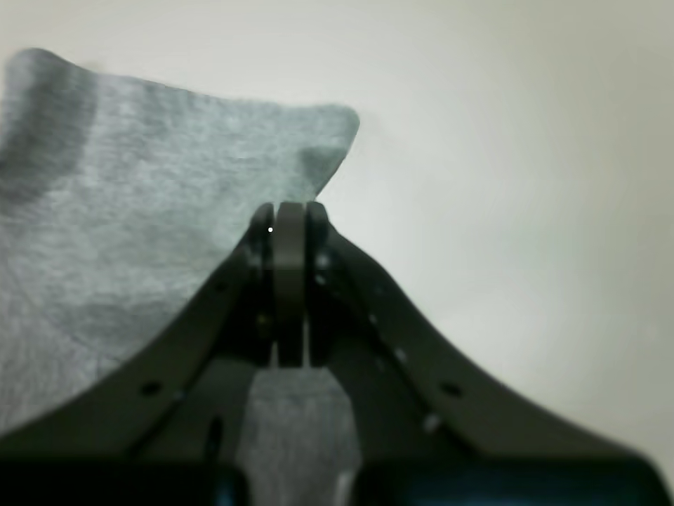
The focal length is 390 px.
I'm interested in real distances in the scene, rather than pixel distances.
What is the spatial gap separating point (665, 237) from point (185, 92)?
26.6 centimetres

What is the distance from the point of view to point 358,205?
19.6cm

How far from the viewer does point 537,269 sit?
0.207 m

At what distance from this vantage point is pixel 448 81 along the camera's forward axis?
20.6cm

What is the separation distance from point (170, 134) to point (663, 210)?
0.265 meters

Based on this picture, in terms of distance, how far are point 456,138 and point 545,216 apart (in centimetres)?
6.3

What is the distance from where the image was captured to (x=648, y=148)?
0.218 m

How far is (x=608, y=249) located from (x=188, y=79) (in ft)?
0.775

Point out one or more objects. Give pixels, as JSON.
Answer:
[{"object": "cloth", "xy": [85, 211]}]

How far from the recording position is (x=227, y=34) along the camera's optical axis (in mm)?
192

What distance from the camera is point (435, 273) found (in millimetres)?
199

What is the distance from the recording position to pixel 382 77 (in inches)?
7.90

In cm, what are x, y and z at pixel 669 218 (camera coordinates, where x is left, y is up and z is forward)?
(-18.3, 1.9, 21.7)

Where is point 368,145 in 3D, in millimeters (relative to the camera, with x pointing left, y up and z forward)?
(-16, 55, 197)

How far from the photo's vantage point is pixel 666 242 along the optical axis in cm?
21.6
